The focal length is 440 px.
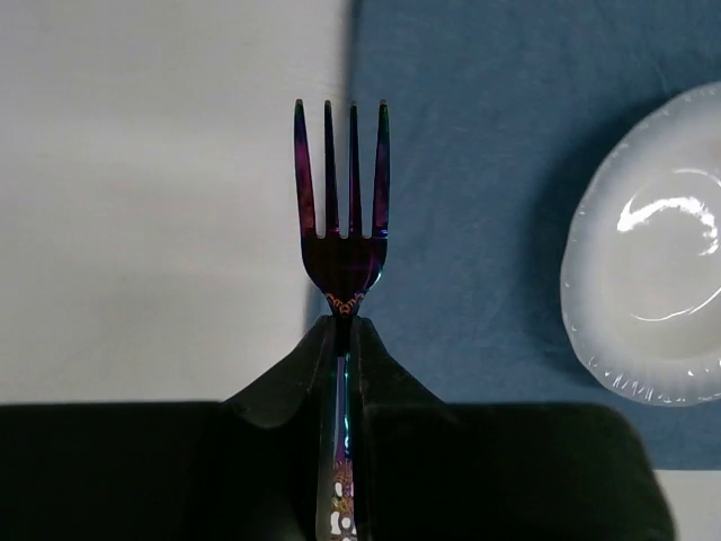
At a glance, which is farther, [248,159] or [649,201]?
[649,201]

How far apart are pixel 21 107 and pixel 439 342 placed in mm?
273

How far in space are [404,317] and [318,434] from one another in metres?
0.213

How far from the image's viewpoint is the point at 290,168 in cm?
25.5

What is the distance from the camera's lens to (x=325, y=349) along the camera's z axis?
109mm

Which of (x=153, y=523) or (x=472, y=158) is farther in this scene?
(x=472, y=158)

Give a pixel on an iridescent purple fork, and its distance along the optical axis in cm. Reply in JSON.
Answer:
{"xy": [344, 262], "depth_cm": 13.6}

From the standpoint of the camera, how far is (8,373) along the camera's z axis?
10.18 inches

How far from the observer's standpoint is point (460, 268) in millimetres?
286

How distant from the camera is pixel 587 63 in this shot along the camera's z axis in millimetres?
262

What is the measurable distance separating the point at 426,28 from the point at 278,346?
20.6cm

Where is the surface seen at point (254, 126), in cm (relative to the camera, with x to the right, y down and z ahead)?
(-6.1, -8.4, 24.6)

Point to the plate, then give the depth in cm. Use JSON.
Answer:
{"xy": [653, 260], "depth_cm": 29.9}

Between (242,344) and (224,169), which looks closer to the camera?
(224,169)

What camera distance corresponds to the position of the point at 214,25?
9.03 inches

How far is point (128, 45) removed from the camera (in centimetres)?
22.5

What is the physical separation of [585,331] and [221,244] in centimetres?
23.1

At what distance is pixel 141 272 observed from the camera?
256 mm

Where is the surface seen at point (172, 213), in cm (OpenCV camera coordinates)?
(-10.9, -3.6, 25.1)
